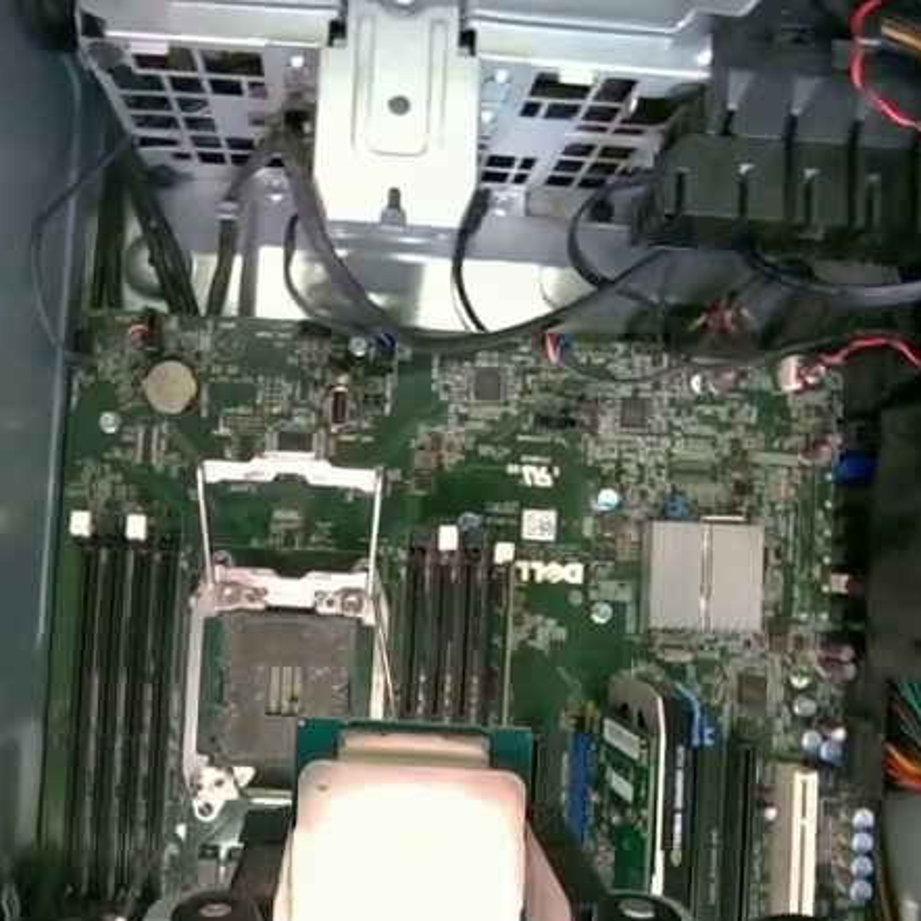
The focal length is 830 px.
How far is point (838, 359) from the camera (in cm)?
32.7
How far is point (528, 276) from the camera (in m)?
0.340
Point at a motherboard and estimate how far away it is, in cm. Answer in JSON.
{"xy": [319, 521], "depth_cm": 32.0}
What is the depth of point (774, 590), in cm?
32.4
